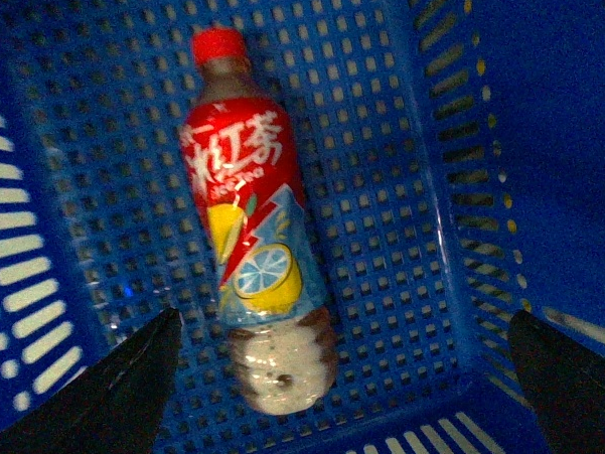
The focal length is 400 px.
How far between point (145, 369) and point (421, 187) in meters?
0.244

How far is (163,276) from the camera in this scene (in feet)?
0.893

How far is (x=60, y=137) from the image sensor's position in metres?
0.259

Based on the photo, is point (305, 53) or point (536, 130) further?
point (305, 53)

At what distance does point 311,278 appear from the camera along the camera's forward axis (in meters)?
0.237

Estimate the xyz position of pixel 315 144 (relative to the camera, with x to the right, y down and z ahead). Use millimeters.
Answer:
(9, -57, 277)

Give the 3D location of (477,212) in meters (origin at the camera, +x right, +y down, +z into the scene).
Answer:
(0.111, -0.009, 0.253)

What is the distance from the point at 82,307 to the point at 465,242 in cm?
26.6

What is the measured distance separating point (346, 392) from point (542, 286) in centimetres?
15.4

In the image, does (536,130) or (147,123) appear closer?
(536,130)

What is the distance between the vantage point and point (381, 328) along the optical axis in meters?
0.293

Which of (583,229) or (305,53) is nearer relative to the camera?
(583,229)

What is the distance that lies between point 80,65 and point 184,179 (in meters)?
0.097

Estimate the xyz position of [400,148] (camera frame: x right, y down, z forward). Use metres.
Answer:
(0.069, -0.055, 0.283)

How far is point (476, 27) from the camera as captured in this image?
212mm

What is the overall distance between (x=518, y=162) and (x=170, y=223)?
213 mm

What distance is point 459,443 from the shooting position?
0.268m

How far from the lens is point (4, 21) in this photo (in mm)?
252

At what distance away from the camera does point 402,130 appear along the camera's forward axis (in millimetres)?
282

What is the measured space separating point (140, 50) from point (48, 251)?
0.140 meters

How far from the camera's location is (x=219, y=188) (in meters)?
0.218
